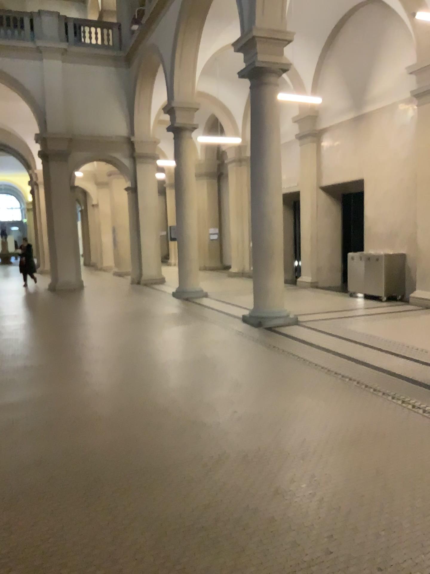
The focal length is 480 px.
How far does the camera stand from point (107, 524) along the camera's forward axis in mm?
2656

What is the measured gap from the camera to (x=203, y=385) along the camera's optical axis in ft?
16.3

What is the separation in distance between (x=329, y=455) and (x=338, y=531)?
875 mm

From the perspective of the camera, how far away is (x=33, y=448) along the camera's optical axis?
11.9 ft

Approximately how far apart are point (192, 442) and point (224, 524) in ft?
3.52

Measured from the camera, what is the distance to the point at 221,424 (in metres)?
4.00

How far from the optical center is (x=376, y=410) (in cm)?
420

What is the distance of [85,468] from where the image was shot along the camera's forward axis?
10.8ft

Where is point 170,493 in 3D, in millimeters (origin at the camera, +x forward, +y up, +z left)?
(2949, -1303, 269)

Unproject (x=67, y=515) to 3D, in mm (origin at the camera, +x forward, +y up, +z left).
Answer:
(2756, -1346, 842)

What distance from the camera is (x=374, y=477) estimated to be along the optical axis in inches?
121

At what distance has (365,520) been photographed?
2.63 metres

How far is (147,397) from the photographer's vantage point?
185 inches

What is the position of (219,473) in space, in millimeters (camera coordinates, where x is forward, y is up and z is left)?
(3178, -1271, -36)
